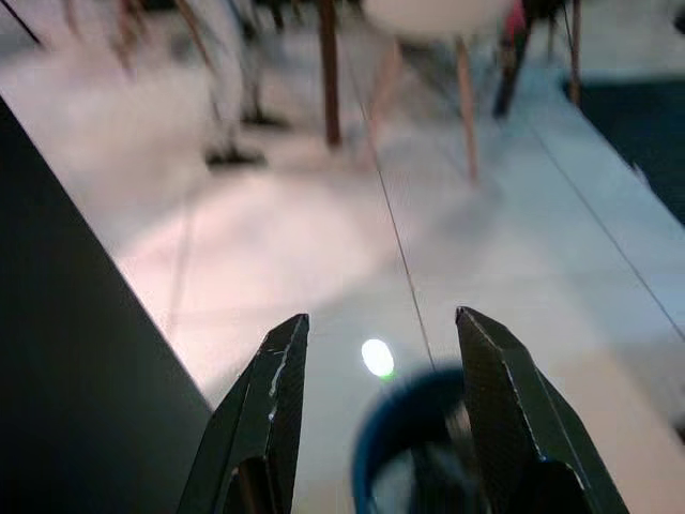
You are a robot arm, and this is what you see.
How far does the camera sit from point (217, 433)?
around 7.3 cm
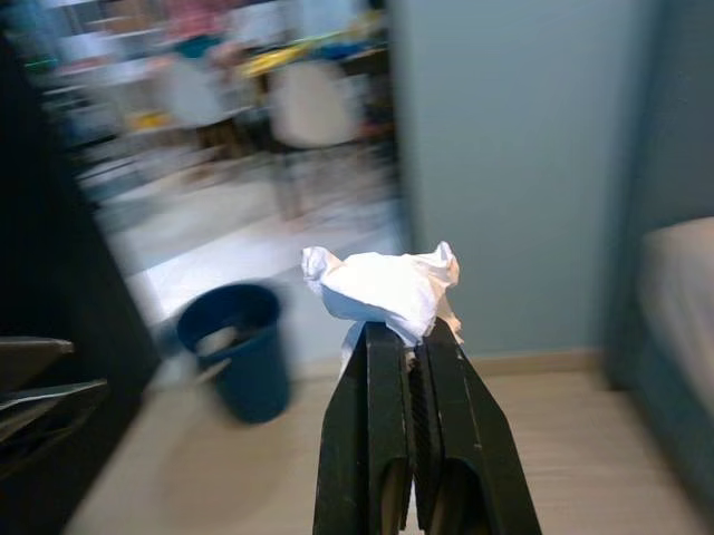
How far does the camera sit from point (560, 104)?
around 80.5 cm
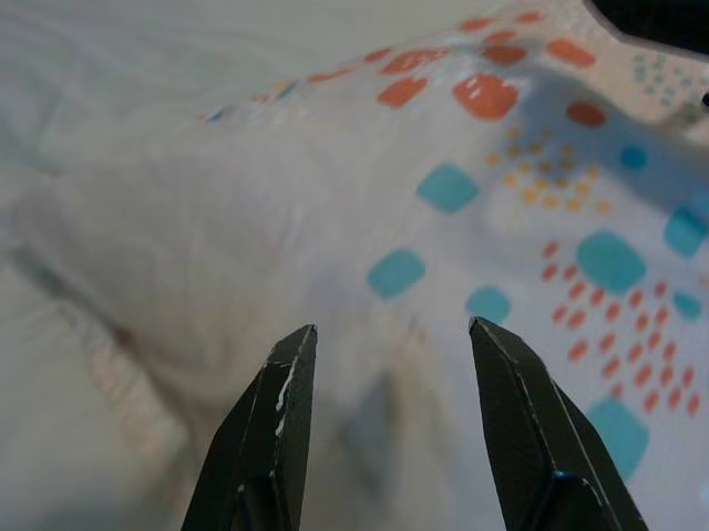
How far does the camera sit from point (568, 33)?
around 27.8 cm
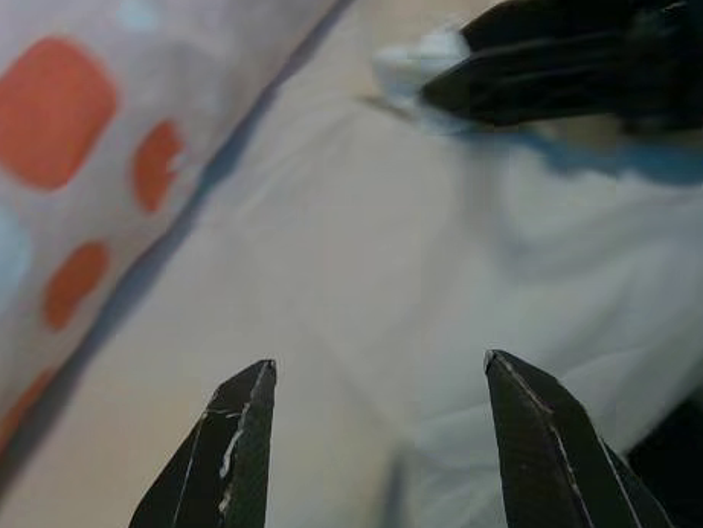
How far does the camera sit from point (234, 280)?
around 18.4 cm
